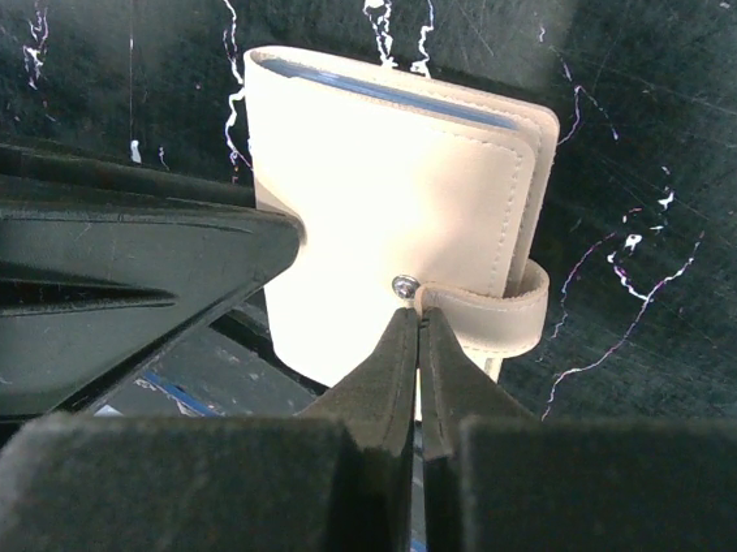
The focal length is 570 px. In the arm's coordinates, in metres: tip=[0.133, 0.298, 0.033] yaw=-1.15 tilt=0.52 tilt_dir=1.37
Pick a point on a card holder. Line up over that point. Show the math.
Card holder: at (404, 158)
Where the gripper would land: (449, 275)
Gap right in the picture ≈ -0.005 m
Gap up in the picture ≈ 0.042 m
Picture right, in the arm's axes = (cos(yaw), sin(yaw)) = (cos(-1.15), sin(-1.15)) = (0.408, -0.913)
Picture up, in the arm's axes = (-sin(yaw), cos(yaw)) = (0.913, 0.408)
Move = gap right × picture right + gap up × picture up = -0.005 × (0.408, -0.913) + 0.042 × (0.913, 0.408) = (0.036, 0.022) m
Target = tip + move = (0.133, 0.298) + (0.036, 0.022) = (0.169, 0.320) m
Distance to move = √(0.036² + 0.022²) = 0.042 m
Lined up before the move (within 0.02 m)? 0.042 ≥ 0.02, so no
